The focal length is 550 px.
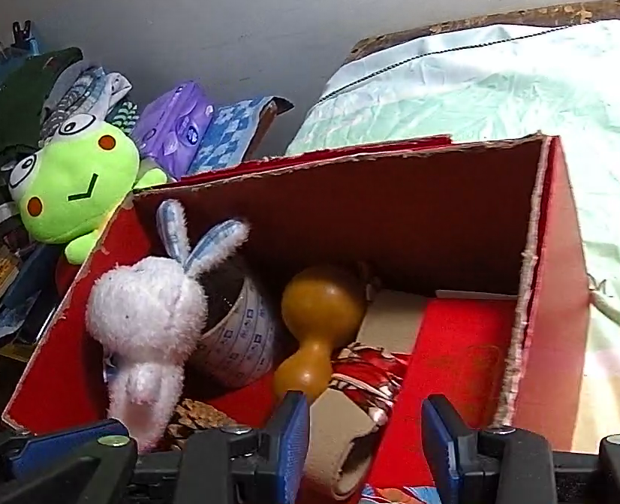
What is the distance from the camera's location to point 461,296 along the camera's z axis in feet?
0.993

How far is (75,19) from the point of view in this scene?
2.804ft

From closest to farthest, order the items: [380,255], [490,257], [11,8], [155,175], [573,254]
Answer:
[573,254]
[490,257]
[380,255]
[155,175]
[11,8]

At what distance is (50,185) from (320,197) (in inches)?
13.33

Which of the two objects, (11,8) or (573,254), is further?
(11,8)

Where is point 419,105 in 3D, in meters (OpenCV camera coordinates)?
(0.105, -0.144, 0.528)

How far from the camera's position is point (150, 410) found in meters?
0.319

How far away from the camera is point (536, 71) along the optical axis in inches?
18.16

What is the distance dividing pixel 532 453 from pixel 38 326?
695 millimetres

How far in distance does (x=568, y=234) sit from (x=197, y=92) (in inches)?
24.29

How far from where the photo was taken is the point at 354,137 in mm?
546

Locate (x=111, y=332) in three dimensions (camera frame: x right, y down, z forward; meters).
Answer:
(-0.119, 0.047, 0.317)

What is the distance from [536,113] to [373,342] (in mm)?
254

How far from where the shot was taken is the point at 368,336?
33.5 cm

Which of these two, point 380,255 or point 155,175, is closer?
point 380,255

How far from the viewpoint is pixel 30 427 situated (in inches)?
12.42

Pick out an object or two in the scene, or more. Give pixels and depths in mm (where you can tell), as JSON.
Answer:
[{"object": "white bunny plush", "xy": [146, 313], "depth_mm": 317}, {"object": "red cardboard box", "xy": [555, 306]}]

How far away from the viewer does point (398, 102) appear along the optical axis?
547 millimetres
